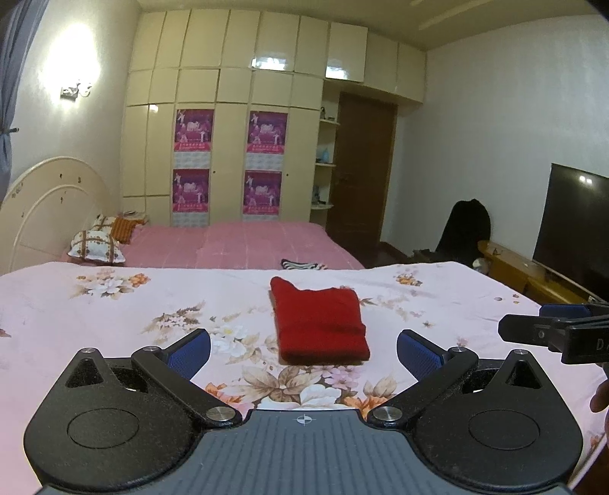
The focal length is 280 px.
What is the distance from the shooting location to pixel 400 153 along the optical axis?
3609 mm

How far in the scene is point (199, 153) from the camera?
8.706 feet

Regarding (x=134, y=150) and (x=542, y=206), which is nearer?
(x=542, y=206)

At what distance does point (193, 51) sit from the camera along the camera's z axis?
216.9 centimetres

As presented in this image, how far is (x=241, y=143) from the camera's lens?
2.723 meters

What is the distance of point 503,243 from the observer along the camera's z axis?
6.848 feet

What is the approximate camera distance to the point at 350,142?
11.453ft

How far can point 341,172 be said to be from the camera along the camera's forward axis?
11.901 ft

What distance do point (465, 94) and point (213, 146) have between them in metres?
2.708

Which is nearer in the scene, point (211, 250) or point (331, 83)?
point (211, 250)

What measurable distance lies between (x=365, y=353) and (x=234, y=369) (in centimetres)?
23.8

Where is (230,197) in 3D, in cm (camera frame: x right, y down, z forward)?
(-76.6, -69.8, 292.3)

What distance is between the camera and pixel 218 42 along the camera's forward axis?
2.190m

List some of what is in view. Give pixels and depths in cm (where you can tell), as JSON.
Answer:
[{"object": "black flat screen", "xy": [575, 225]}, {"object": "dark wooden door", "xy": [362, 171], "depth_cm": 369.8}, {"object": "pale pink floral bedsheet", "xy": [114, 316], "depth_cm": 57.3}]

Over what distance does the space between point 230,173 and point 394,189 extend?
232.1 centimetres

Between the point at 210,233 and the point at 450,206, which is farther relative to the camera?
the point at 450,206

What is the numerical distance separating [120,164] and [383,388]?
3142 mm

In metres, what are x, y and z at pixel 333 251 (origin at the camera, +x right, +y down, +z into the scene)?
(0.204, -0.079, 1.914)
